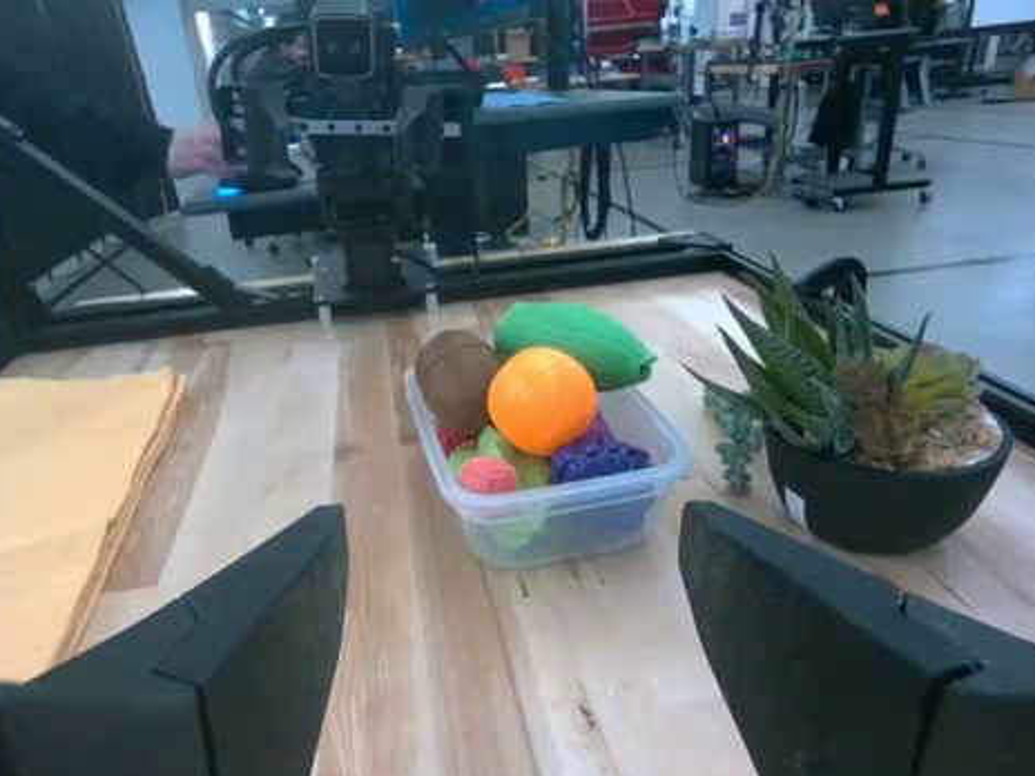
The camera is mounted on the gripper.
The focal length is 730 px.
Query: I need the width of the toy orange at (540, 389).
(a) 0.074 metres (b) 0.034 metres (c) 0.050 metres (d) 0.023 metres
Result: c
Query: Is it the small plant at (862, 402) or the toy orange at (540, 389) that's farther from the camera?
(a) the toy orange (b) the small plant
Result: a
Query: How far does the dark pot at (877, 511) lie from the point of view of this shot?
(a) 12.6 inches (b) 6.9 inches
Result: a
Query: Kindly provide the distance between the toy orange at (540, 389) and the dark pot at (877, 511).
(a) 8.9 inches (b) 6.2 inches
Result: b
